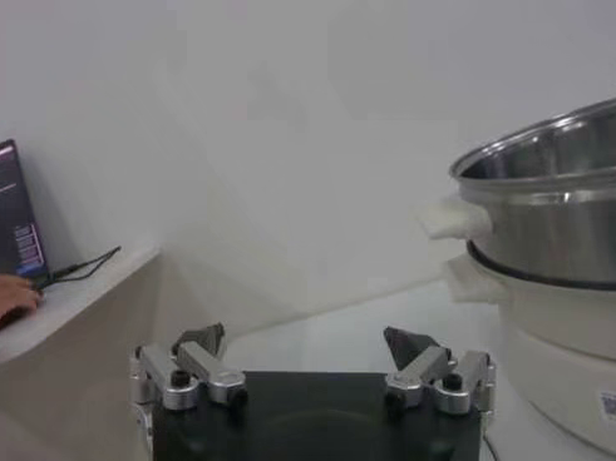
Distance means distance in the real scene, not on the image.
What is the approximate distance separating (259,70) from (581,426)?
0.582m

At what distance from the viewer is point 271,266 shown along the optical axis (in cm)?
70.4

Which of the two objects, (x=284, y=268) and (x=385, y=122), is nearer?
(x=385, y=122)

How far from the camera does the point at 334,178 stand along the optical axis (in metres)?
0.663

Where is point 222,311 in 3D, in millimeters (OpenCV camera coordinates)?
(-153, 144, 730)

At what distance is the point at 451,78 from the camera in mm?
614

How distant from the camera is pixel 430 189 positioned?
653 mm

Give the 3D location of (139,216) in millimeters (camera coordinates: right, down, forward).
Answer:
(-293, -25, 705)

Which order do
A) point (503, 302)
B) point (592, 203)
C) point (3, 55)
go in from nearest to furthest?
point (592, 203)
point (503, 302)
point (3, 55)

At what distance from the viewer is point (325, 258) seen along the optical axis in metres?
0.693

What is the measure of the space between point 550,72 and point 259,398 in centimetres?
64.0

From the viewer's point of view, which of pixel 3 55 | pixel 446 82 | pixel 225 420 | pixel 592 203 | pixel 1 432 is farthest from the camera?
pixel 1 432

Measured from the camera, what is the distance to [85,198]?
707 mm

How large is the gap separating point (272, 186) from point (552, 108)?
0.428 m

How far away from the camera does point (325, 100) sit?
2.092ft

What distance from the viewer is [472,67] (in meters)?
0.608

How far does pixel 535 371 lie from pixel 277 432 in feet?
0.974

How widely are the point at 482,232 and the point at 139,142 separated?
1.860ft

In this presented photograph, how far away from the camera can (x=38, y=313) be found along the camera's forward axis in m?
0.476

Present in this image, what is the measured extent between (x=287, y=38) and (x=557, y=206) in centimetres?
49.1

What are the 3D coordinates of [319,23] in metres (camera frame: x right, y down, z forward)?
(0.016, -0.309, 0.615)

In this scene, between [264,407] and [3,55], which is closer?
[264,407]

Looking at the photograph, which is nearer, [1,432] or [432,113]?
[432,113]
